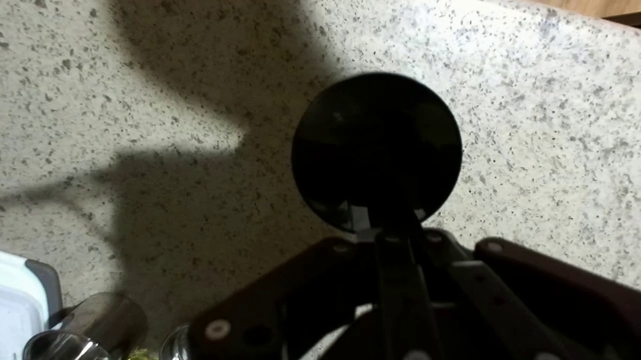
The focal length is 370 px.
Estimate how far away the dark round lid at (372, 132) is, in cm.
16.5
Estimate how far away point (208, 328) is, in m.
0.085
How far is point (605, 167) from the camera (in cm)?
37.4
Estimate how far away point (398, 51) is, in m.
0.353
